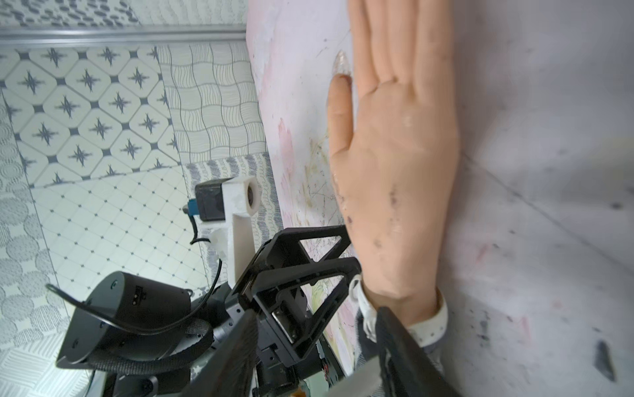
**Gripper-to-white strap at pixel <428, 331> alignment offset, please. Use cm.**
right by 5.9 cm, down by 2.4 cm

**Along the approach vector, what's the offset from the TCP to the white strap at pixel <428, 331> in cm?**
approximately 1.2 cm

